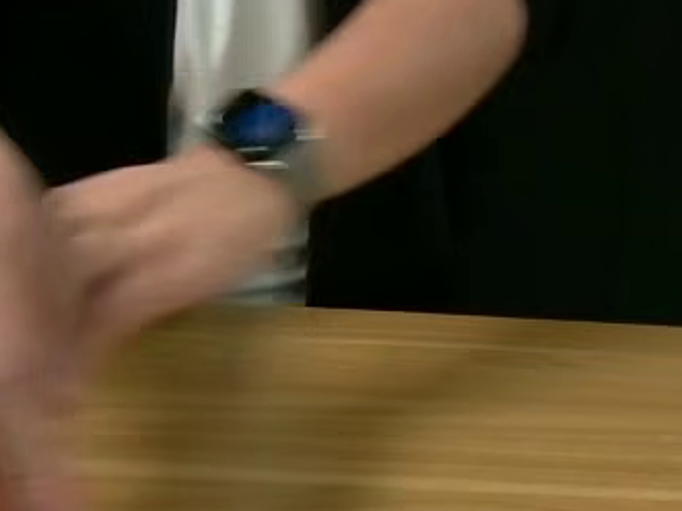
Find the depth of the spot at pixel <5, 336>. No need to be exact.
Estimated at 8 inches.
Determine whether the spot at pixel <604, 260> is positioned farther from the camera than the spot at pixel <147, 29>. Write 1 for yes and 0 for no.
1
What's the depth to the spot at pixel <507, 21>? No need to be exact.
It's 18 inches away.
